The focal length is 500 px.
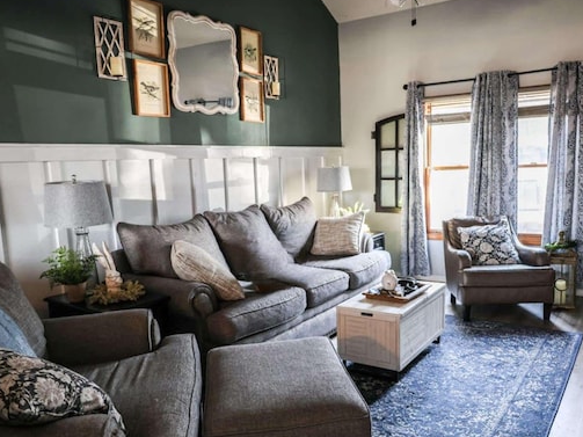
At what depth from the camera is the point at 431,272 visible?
559 cm

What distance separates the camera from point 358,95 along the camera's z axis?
5.85 metres

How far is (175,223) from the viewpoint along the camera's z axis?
406 centimetres

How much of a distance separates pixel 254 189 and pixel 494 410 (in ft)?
9.53

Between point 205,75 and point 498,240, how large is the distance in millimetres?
2899

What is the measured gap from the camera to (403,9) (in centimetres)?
541

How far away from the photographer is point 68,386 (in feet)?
5.08

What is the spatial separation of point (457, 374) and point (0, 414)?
2539 millimetres

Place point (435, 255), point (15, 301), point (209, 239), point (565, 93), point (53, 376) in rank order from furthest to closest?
point (435, 255) > point (565, 93) > point (209, 239) > point (15, 301) > point (53, 376)

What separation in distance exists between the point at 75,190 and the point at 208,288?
0.94 meters

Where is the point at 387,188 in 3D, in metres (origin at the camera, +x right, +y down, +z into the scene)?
(1.12, -0.35, 5.79)

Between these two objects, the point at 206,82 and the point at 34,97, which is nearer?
the point at 34,97

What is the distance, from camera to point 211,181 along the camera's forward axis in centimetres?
436

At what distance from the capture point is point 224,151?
4.45 metres

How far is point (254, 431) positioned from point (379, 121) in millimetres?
4521

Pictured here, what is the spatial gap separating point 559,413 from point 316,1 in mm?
4667

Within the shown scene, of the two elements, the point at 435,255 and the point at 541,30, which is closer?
the point at 541,30

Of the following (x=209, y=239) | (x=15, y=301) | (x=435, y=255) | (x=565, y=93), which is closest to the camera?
(x=15, y=301)

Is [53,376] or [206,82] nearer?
[53,376]

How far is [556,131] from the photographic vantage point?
462 centimetres

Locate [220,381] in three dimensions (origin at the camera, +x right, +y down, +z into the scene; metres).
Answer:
(-0.29, 0.68, 2.08)

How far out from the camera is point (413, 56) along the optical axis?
5.41m

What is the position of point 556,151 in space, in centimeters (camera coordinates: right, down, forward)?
(249, -63, 464)
